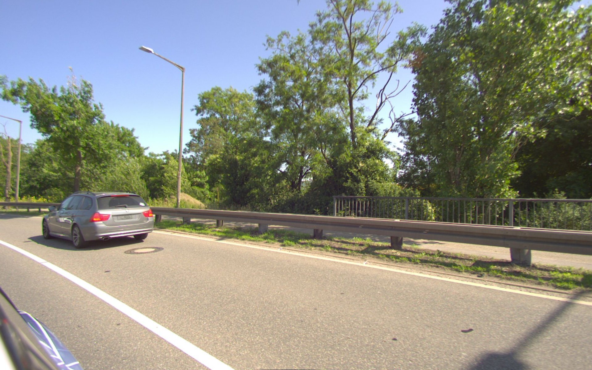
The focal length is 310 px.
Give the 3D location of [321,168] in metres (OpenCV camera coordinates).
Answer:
(1.14, -0.57, 11.66)

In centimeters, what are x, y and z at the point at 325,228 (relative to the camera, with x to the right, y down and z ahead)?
(77, 97, 700)

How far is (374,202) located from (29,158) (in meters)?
67.4

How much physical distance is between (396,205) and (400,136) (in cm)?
946

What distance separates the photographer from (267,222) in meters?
8.21

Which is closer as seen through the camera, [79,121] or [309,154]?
[309,154]

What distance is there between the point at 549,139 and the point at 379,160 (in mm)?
5132

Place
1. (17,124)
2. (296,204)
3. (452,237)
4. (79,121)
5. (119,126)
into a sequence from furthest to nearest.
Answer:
(119,126) → (17,124) → (79,121) → (296,204) → (452,237)

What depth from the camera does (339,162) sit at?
11.8m

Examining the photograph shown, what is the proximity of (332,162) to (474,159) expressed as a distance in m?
5.05

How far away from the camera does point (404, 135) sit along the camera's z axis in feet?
57.7

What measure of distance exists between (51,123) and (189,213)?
15.8 meters

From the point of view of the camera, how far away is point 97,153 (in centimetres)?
1810

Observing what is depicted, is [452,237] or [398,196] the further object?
[398,196]

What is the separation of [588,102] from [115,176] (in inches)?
1330

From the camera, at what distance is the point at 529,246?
14.9 feet

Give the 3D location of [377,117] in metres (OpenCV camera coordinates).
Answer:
(3.39, -2.53, 12.11)

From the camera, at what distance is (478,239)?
499cm

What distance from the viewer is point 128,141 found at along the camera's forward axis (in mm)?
44419

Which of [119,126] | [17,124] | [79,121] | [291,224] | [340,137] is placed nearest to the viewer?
[291,224]

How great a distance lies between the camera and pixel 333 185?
12271 millimetres

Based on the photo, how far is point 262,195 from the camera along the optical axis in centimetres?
1443

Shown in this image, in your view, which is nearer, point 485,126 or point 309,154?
point 485,126
